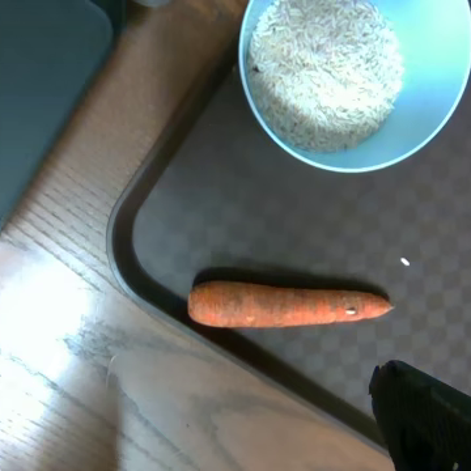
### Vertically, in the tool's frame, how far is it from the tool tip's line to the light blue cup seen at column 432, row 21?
7.6 cm up

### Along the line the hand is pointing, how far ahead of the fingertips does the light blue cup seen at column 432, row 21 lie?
18.3 cm

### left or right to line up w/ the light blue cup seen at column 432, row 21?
right

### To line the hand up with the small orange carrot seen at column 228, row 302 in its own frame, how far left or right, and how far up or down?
3.4 cm right; 7.4 cm down

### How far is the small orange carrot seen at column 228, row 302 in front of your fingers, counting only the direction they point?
13.8 cm

